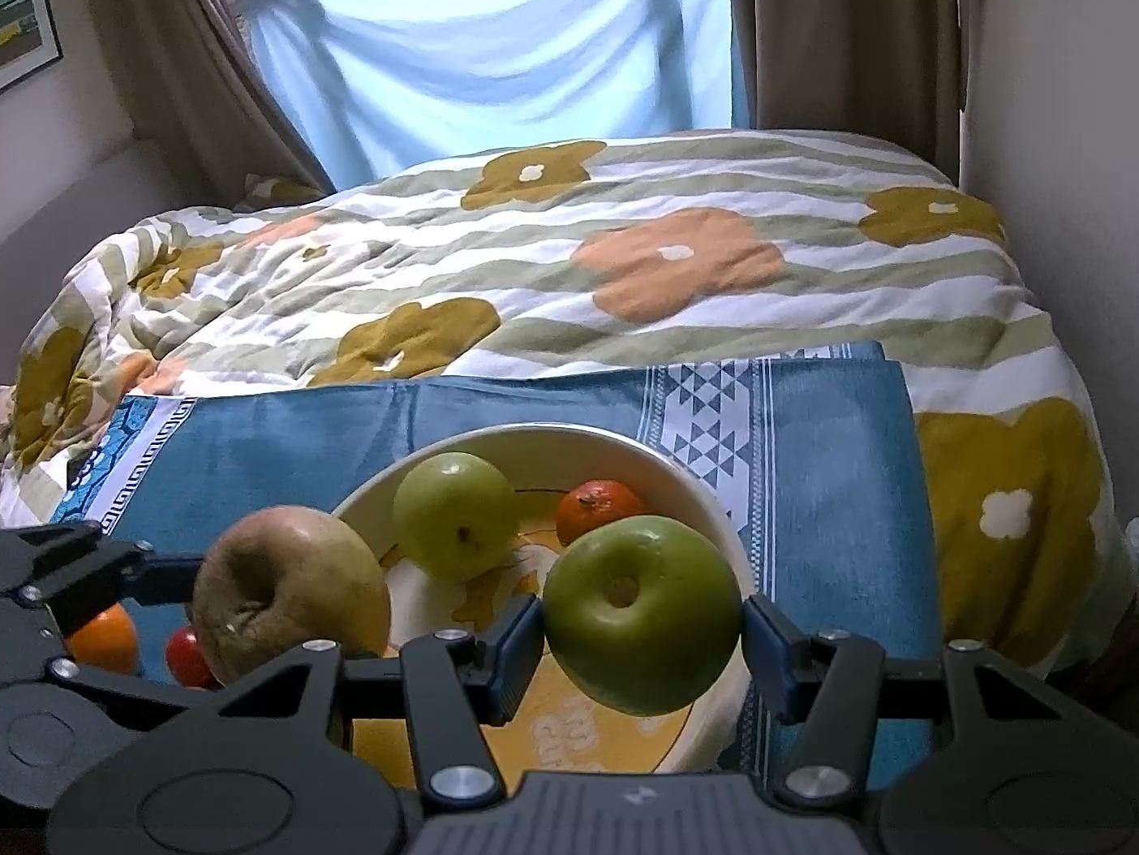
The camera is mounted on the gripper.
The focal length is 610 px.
Operator: With the gripper opened to 20 mm, will the green apple seen at (640, 600) fit between the fingers? Answer yes or no.
Robot: No.
Operator: Estimate the camera's range to the bowl. Use millimeters. A rough figure will do.
Robot: 210 mm.
Operator: Looking at this photo, what's the depth of the green apple seen at (640, 600) in millimeters? A rough figure will do.
Robot: 129 mm.
